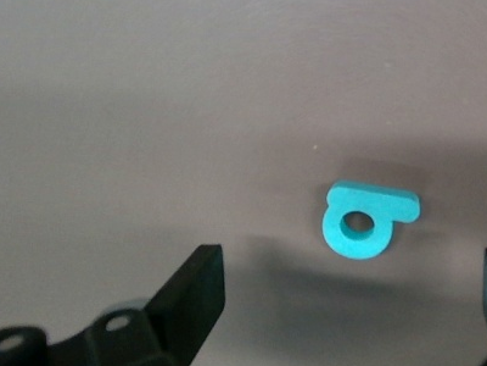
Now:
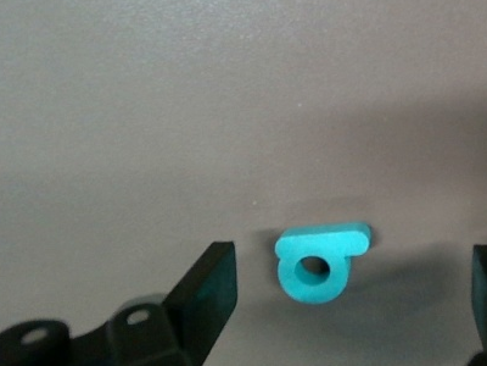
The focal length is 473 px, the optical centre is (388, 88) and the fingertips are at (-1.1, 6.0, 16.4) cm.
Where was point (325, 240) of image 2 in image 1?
[378, 200]
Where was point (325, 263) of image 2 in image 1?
[372, 221]
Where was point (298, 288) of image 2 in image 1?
[339, 239]
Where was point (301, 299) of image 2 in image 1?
[339, 250]
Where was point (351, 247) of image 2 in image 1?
[401, 212]
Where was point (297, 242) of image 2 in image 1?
[350, 194]
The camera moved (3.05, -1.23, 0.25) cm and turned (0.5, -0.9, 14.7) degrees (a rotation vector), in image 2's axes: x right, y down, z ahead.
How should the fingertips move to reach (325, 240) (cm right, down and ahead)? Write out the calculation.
Same point in image 1: (378, 200)
Lens distortion: small
Without the rotation = (378, 200) rotated by (-0.5, 0.9, -14.7) degrees = (415, 202)
Disparity in x = 415 - 325 = 90 px
Pixels from centre = 415 - 388 = 27 px
Depth = (focal length * move right - pixels from centre * move ahead) / disparity = (473 * 3.05 - 27 * 0.25) / 90 = (1442.65 - 6.75) / 90 = 1435.9 / 90 = 16.0 cm
Right of the camera = (x - centre x) * depth / focal length = (325 - 388) * 16.0 / 473 = -2.1 cm
Down from the camera = (y - centre y) * depth / focal length = (240 - 88) * 16.0 / 473 = 5.1 cm
Offset = (right, down, depth) - fingertips = (-2.1, 5.1, 16.0) - (-1.1, 6.0, 16.4) = (-1.0, -0.9, -0.4) cm
Between the fingers? yes
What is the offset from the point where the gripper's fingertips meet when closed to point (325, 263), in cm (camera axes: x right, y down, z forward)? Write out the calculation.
Same point in image 1: (372, 221)
Lens distortion: small
Without the rotation = (372, 221) rotated by (-0.5, 0.9, -14.7) degrees = (414, 224)
Disparity in x = 414 - 325 = 89 px
Pixels from centre = 414 - 388 = 26 px
Depth = (focal length * move right - pixels from centre * move ahead) / disparity = (473 * 3.05 - 26 * 0.25) / 89 = (1442.65 - 6.5) / 89 = 1436.15 / 89 = 16.1 cm
Right of the camera = (x - centre x) * depth / focal length = (325 - 388) * 16.1 / 473 = -2.1 cm
Down from the camera = (y - centre y) * depth / focal length = (263 - 88) * 16.1 / 473 = 6.0 cm
Offset = (right, down, depth) - fingertips = (-2.1, 6.0, 16.1) - (-1.1, 6.0, 16.4) = (-1.0, 0.0, -0.3) cm
Between the fingers? yes
